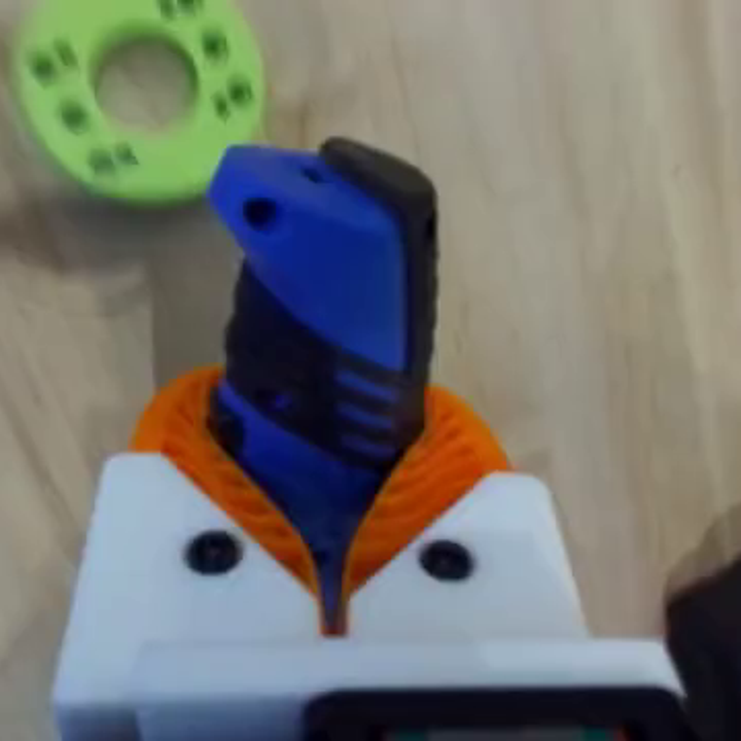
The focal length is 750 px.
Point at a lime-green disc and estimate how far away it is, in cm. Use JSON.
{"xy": [136, 165], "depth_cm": 27.4}
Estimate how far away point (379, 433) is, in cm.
16.9
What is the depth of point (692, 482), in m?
0.417
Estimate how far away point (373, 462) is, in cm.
17.1
